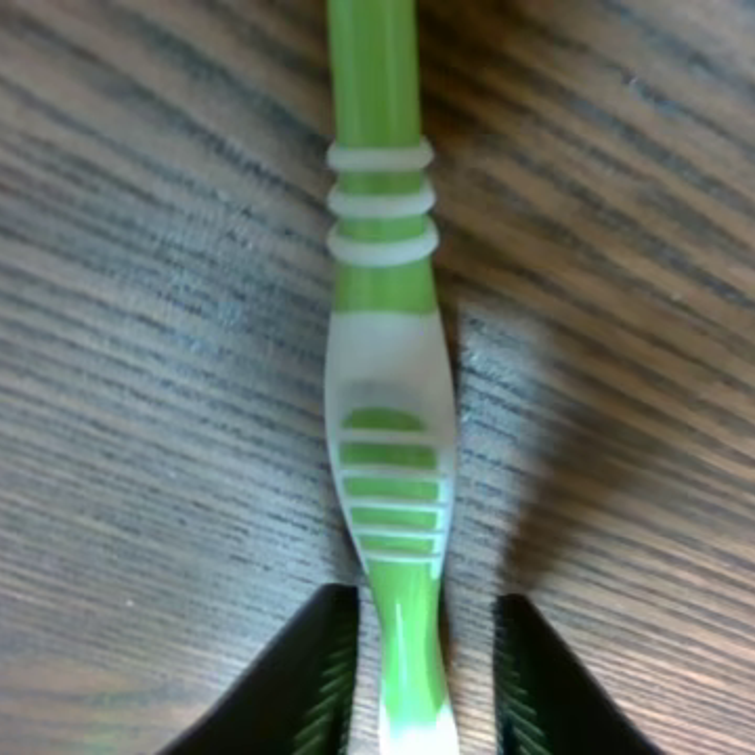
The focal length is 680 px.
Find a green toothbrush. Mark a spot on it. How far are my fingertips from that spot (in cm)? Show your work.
Where the fingertips would meet: pixel (414, 621), depth ≈ 9.5 cm
Green toothbrush: pixel (389, 378), depth ≈ 6.3 cm
Forward = object depth − fingertip depth = 6.3 − 9.5 = -3.2 cm
Right of the fingertips ≈ -0.2 cm
Down from the fingertips ≈ -3.4 cm
Distance = √(forward² + right² + down²) = √((-3.2)² + (-0.2)² + (-3.4)²) = 4.7 cm
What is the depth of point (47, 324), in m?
0.074
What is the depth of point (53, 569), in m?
0.102
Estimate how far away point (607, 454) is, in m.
0.081
